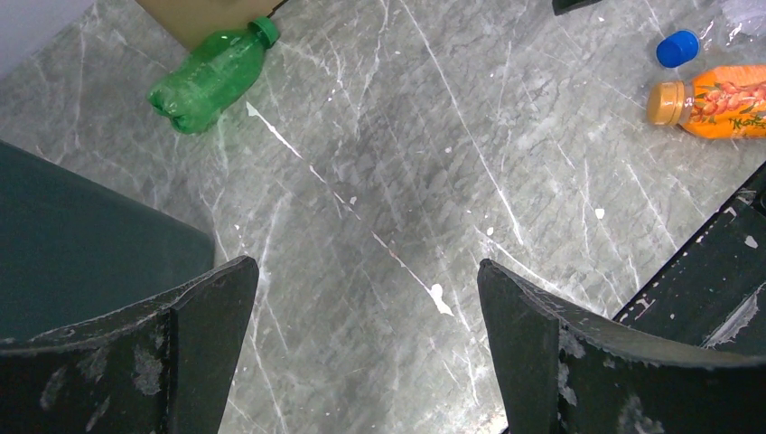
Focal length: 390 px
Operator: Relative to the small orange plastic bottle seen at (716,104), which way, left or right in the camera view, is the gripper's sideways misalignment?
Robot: left
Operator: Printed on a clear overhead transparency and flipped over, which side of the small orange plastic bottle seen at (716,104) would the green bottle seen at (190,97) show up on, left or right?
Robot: right
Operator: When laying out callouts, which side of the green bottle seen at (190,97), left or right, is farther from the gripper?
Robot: left
